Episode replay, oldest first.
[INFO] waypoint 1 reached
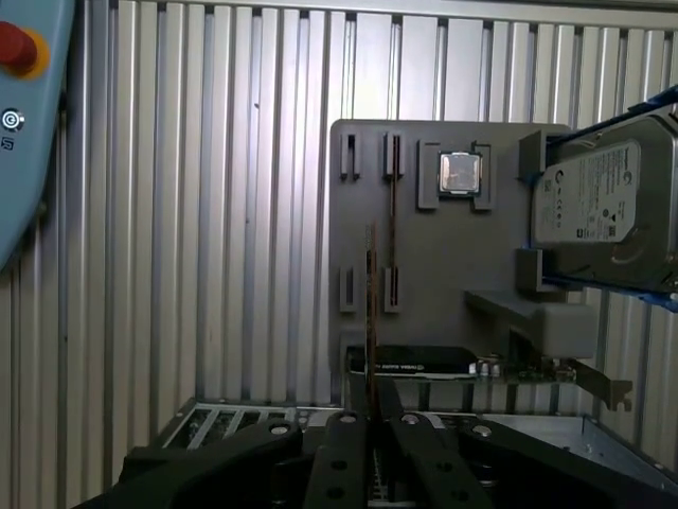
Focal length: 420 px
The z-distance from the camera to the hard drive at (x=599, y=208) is 269 mm.
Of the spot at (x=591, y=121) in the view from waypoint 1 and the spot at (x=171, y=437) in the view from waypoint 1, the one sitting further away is the spot at (x=591, y=121) in the view from waypoint 1.
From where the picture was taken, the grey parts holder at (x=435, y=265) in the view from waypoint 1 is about 356 mm away.
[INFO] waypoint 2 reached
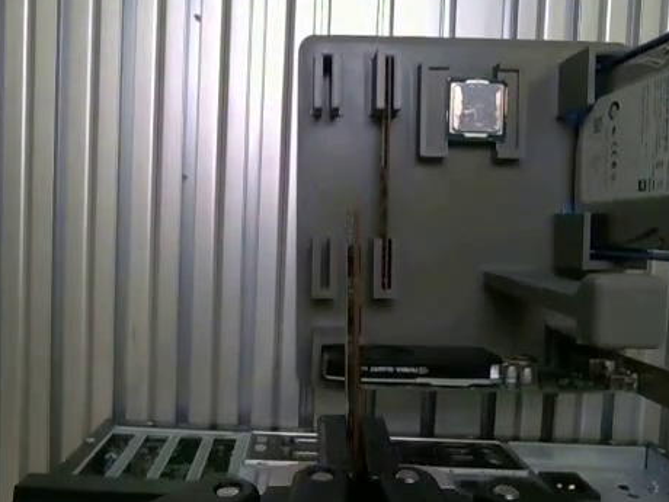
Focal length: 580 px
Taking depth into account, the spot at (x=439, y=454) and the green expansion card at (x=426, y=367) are 80 mm apart.
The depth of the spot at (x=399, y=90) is 345 mm.
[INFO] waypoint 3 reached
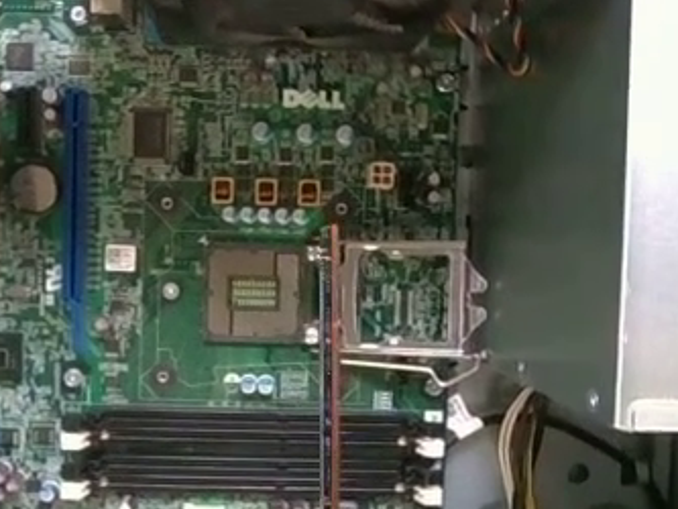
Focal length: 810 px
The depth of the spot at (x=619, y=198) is 219 mm.
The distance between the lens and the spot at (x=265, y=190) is 341 mm.
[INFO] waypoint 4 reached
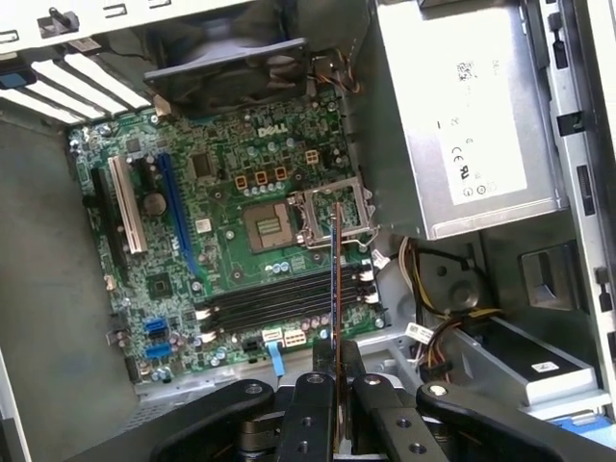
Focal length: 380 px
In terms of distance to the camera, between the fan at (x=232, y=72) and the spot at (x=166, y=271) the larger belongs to the spot at (x=166, y=271).
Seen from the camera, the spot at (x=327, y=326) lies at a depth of 349 mm.
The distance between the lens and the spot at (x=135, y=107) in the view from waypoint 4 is 336 mm.
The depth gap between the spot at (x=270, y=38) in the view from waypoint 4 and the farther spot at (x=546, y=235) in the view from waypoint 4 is 36 mm.
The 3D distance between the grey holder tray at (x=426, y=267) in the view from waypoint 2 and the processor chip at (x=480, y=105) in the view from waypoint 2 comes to 102 mm.
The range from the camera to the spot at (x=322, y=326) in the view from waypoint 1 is 363 mm.
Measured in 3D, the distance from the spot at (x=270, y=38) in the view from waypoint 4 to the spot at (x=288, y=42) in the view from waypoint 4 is 12 mm.
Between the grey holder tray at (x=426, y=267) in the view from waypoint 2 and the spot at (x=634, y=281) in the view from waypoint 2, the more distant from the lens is the grey holder tray at (x=426, y=267) in the view from waypoint 2.
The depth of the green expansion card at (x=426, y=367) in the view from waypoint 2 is 290 mm.
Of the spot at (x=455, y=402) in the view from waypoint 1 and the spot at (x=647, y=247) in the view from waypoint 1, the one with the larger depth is the spot at (x=455, y=402) in the view from waypoint 1.
